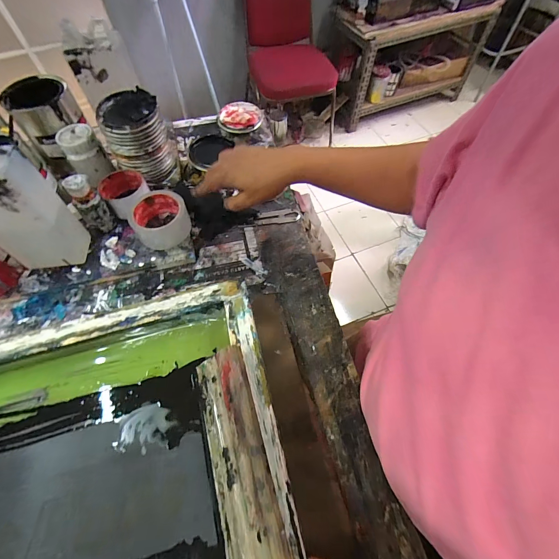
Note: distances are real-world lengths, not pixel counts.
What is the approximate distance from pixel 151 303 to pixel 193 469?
206mm

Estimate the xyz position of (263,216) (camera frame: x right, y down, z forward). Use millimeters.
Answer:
(-31, -121, 582)

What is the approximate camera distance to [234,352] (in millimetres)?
352

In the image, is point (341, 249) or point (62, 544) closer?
point (62, 544)

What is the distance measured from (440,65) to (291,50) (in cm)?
101.3

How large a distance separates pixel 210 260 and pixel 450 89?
2.364m

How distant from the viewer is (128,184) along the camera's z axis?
575 mm

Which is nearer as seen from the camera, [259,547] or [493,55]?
[259,547]

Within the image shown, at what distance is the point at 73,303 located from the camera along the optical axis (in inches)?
19.61

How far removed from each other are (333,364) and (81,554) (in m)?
0.347

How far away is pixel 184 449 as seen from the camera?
0.366 metres

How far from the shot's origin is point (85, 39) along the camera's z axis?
494 millimetres

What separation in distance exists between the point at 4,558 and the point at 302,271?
488mm

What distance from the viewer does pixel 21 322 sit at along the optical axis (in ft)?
1.583

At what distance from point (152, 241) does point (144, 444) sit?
30.9cm

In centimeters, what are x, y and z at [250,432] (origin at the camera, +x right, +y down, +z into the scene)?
(-2.9, 14.9, 31.0)

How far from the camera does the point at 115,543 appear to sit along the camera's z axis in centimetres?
33.2

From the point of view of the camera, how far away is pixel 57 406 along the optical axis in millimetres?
402

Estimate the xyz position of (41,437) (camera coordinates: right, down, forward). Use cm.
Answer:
(-29.4, 19.4, 38.5)

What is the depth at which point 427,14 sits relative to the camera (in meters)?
1.601

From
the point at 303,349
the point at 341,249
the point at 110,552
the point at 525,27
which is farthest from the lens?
the point at 525,27

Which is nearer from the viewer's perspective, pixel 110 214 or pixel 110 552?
pixel 110 552

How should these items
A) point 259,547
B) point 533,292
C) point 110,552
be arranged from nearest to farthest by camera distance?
point 533,292, point 259,547, point 110,552
